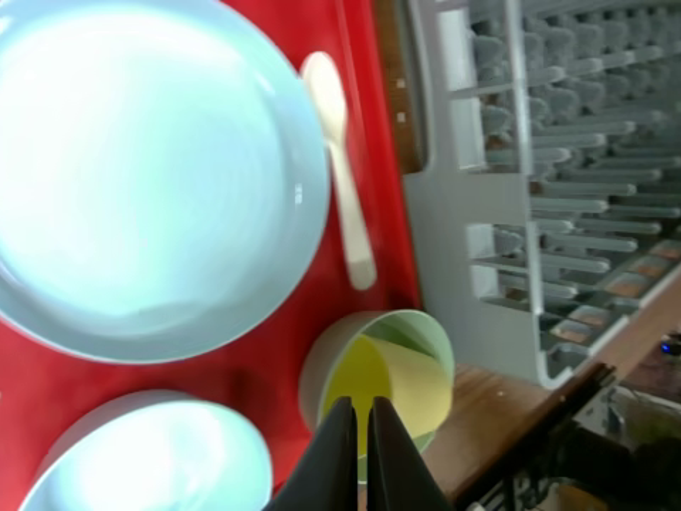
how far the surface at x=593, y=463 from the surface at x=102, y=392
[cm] ~46.6 cm
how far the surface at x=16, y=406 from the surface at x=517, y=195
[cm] ~29.0 cm
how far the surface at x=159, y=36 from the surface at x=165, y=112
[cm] ~3.6 cm
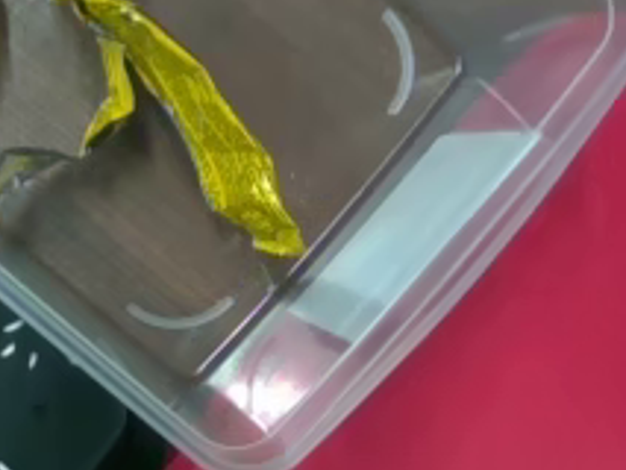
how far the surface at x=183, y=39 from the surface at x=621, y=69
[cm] ~14.7 cm
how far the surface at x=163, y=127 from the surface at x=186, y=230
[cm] ~3.8 cm
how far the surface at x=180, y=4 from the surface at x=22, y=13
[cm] ~5.7 cm
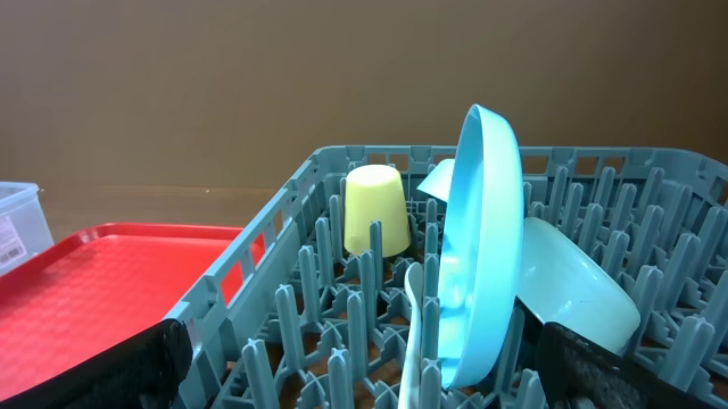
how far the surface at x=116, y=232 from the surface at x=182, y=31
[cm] ~32.7 cm
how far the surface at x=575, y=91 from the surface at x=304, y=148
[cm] ~43.2 cm
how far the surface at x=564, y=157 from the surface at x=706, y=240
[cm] ~17.0 cm
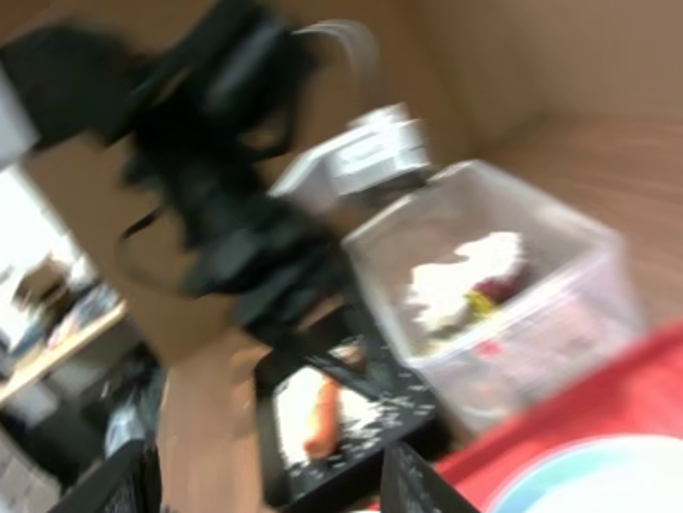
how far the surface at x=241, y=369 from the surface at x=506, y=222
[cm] ~42.3 cm
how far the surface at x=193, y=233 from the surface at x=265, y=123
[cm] ~7.4 cm
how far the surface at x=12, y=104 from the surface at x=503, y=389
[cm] ~40.5 cm
